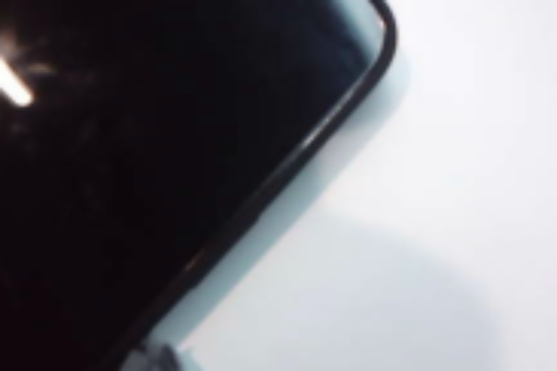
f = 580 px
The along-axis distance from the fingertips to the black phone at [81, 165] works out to 3.4 cm.
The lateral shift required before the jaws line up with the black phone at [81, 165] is 1.6 cm to the left.
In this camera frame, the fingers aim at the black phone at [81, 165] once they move up.
